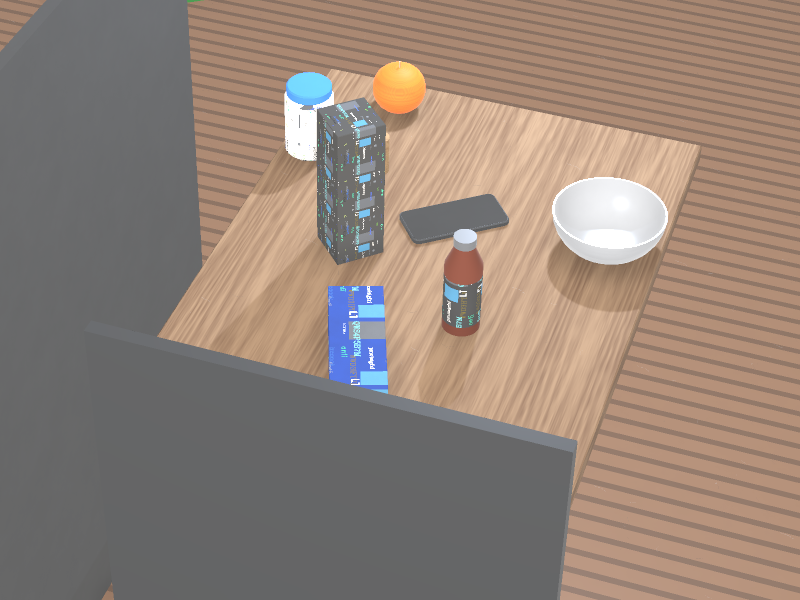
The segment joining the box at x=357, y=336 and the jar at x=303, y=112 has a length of 0.5 metres.
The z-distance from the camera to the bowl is 2.7 metres.
